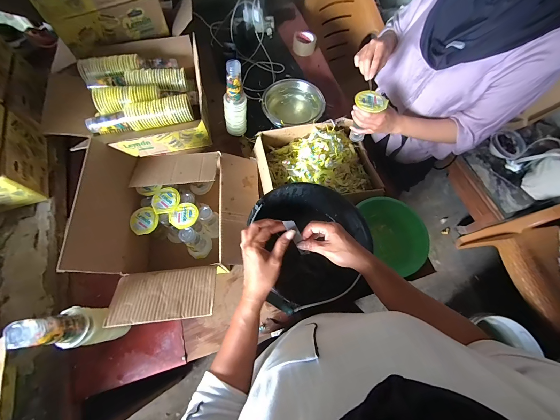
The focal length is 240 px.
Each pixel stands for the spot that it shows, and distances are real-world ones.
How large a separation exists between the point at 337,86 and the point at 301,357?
97.3 centimetres

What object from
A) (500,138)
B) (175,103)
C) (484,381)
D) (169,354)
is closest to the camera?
(484,381)

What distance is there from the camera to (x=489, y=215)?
51.04 inches

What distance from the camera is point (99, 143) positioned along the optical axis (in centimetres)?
62.6

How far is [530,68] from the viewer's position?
0.484 m

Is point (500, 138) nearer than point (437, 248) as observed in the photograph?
Yes

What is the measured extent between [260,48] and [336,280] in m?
0.994

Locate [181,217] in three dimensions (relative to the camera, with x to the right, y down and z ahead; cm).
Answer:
(-26.2, 1.9, 64.5)

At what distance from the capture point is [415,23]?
1.990 ft

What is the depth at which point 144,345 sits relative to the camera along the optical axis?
0.638m

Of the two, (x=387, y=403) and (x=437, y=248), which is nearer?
(x=387, y=403)

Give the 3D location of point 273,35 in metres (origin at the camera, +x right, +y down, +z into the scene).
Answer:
(-0.030, -0.776, 1.082)

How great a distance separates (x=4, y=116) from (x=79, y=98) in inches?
10.18

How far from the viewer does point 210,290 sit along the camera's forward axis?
1.809ft

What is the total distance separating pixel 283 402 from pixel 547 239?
5.298ft

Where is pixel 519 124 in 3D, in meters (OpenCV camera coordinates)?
(1.270, -0.452, 1.292)

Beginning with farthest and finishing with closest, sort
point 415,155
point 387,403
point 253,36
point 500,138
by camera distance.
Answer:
point 500,138 > point 253,36 > point 415,155 > point 387,403

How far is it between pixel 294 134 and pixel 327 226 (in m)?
0.451

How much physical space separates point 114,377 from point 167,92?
780mm

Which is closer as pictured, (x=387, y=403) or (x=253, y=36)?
(x=387, y=403)

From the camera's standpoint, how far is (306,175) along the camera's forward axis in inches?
29.18

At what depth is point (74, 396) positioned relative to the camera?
1.874ft

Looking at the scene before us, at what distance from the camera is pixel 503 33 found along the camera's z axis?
48.3 centimetres
